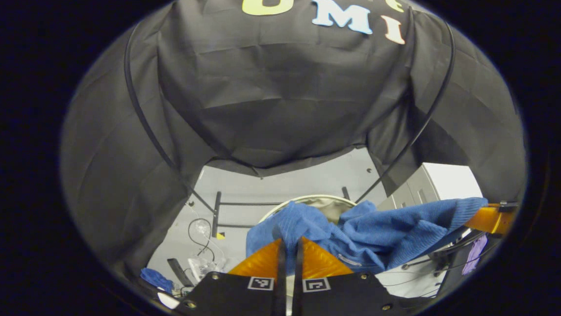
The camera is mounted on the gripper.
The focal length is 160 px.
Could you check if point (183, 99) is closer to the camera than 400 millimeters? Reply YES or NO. NO.
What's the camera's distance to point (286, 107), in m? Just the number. 0.817
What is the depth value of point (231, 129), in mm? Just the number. 889
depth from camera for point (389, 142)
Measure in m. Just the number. 1.088
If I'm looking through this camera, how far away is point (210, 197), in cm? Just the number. 99.1
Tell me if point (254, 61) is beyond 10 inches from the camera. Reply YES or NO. YES.
